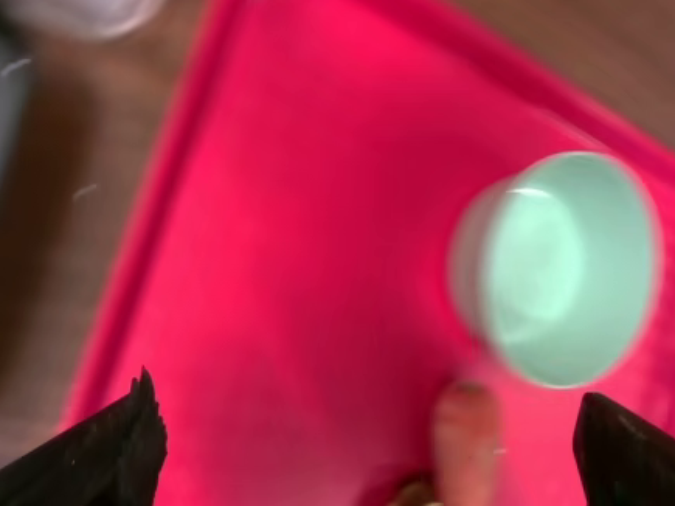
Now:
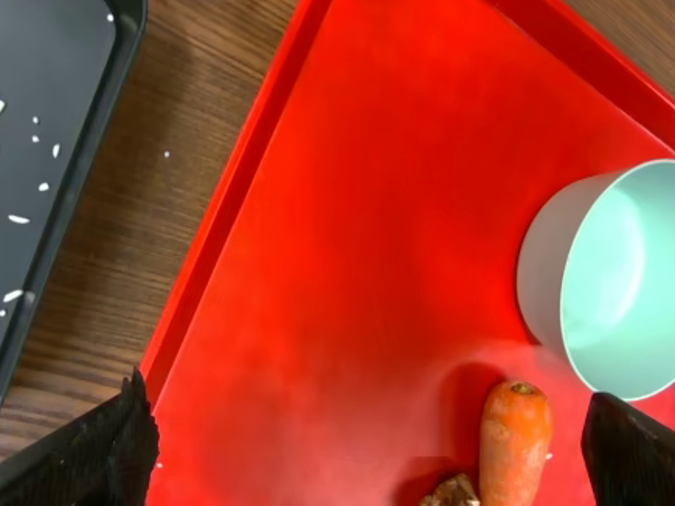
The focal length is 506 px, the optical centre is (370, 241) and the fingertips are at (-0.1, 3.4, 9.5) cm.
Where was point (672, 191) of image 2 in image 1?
[587, 183]
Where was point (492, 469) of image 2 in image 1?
[445, 470]
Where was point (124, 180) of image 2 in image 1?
[40, 221]
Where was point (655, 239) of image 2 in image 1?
[584, 232]
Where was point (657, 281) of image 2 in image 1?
[592, 271]
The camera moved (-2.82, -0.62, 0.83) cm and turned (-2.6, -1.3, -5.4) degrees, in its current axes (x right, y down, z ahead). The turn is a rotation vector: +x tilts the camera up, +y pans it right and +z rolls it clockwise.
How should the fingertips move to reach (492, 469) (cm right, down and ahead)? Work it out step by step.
Match in image 1: (445, 470)
Lens distortion: small
Corrected for the turn = (445, 470) rotated by (2.6, 1.3, 5.4) degrees = (435, 450)
Shift in x = 435 - 492 = -57 px
Pixels from centre = 435 - 370 = 65 px
Depth = (focal length * move right - pixels from centre * move ahead) / shift = (506 * (-2.82) - 65 * 0.83) / (-57) = (-1426.92 - 53.95) / (-57) = -1480.87 / (-57) = 26.0 cm
Right of the camera = (x - centre x) * depth / focal length = (492 - 370) * 26.0 / 506 = 6.3 cm
Down from the camera = (y - centre y) * depth / focal length = (469 - 241) * 26.0 / 506 = 11.7 cm
From the fingertips = (right, down, depth) - fingertips = (6.3, 11.7, 26.0) - (-0.1, 3.4, 9.5) = (6.4, 8.3, 16.5) cm
Between the fingers? no
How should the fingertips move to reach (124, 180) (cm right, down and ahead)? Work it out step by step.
Match in image 1: (40, 221)
Lens distortion: small
Corrected for the turn = (40, 221) rotated by (2.6, 1.3, 5.4) degrees = (59, 168)
Shift in x = 59 - 124 = -65 px
Pixels from centre = 59 - 370 = -311 px
Depth = (focal length * move right - pixels from centre * move ahead) / shift = (506 * (-2.82) - (-311) * 0.83) / (-65) = (-1426.92 - (-258.13)) / (-65) = -1168.79 / (-65) = 18.0 cm
Right of the camera = (x - centre x) * depth / focal length = (124 - 370) * 18.0 / 506 = -8.8 cm
Down from the camera = (y - centre y) * depth / focal length = (180 - 241) * 18.0 / 506 = -2.2 cm
From the fingertips = (right, down, depth) - fingertips = (-8.8, -2.2, 18.0) - (-0.1, 3.4, 9.5) = (-8.7, -5.6, 8.5) cm
Between the fingers? no
